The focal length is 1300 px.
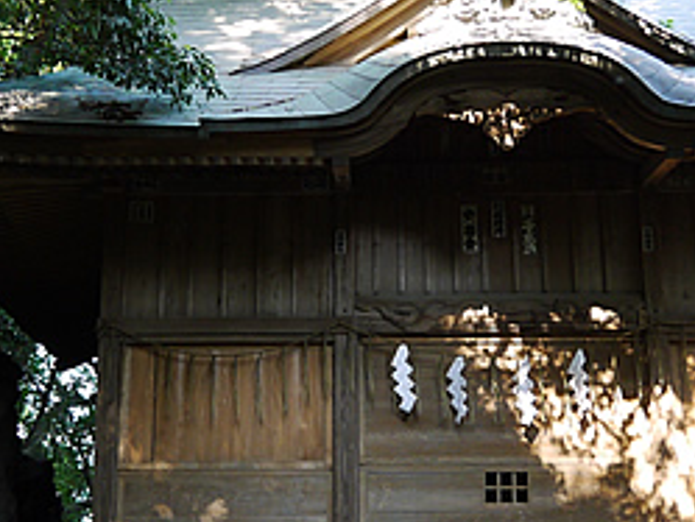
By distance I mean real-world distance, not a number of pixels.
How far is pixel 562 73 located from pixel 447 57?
89 cm

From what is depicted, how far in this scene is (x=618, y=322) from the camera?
10540 millimetres

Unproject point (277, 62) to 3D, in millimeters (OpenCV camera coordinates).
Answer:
(-614, -1741, 11494)

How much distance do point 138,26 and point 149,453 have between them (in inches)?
131

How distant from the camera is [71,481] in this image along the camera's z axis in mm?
24307

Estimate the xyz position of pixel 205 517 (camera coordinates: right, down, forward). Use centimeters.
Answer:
(-112, 203, 1014)

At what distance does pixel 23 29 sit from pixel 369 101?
2659 mm

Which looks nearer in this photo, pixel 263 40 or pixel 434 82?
pixel 434 82

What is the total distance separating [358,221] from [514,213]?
1320 millimetres

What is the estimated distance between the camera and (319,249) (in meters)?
10.8

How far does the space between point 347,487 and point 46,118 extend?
144 inches

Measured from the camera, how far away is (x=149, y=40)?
378 inches

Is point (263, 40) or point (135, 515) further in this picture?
point (263, 40)

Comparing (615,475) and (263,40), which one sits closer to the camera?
(615,475)

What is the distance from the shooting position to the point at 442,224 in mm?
10891

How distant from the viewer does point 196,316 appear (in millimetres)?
10597

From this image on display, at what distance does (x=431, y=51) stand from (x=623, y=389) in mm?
3180

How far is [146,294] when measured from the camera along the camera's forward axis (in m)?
10.7

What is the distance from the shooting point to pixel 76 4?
31.1ft

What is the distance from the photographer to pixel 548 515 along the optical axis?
10.2m

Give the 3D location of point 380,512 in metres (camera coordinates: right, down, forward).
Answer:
(0.27, 1.99, 10.20)
